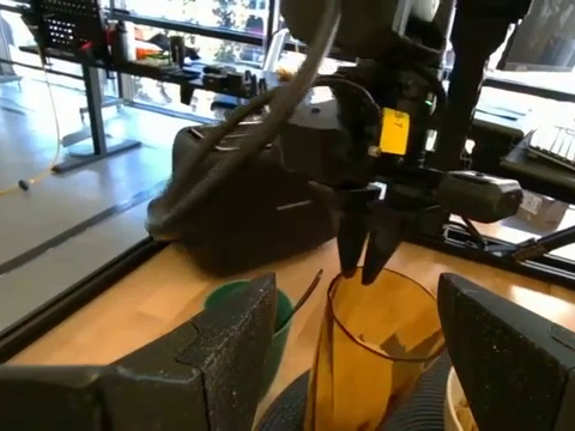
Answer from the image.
Along where the gripper points, the separation between its tips and the cup at column 381, row 335 is 5.9 inches.
The TCP, moving up or down in the tool frame to center on the cup at column 381, row 335, needs to go 5.0 inches down.
To line the gripper up with the cup at column 381, row 335, it needs to move 1.4 inches right.
